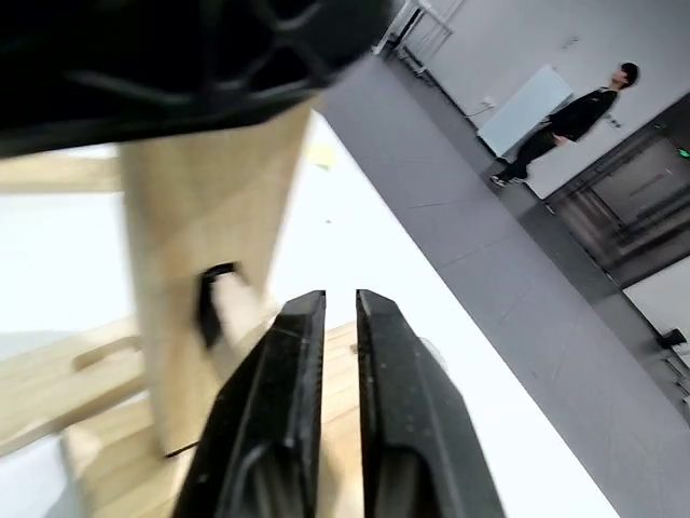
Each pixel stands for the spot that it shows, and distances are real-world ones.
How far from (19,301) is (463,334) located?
0.396 m

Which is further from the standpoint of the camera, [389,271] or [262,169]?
[389,271]

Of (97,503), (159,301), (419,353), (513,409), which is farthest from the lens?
(513,409)

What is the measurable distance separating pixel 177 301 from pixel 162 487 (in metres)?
0.119

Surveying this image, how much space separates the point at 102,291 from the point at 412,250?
0.352 meters

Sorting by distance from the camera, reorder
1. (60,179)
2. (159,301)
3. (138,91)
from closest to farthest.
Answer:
(138,91), (159,301), (60,179)

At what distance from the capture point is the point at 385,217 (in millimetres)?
462

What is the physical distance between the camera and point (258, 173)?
3.10 inches

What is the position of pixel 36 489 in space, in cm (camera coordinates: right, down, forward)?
(-13.3, 9.2, 13.8)

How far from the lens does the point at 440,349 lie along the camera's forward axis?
0.358 m

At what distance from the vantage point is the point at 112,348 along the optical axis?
0.186 meters

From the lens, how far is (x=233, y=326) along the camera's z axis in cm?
8.9

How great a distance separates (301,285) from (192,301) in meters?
0.201

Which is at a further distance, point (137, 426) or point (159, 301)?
point (137, 426)

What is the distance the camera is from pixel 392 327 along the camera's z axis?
0.077 metres

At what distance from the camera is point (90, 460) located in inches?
5.81

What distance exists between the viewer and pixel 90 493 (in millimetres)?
140

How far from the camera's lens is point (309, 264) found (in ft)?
1.045

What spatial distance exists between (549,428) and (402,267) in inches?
10.12

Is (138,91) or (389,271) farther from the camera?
(389,271)

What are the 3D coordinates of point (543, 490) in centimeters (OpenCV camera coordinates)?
(19.7, 20.9, 32.1)

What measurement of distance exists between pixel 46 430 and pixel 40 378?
2.5cm

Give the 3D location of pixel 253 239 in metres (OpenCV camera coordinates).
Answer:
(-0.025, -0.011, 0.093)
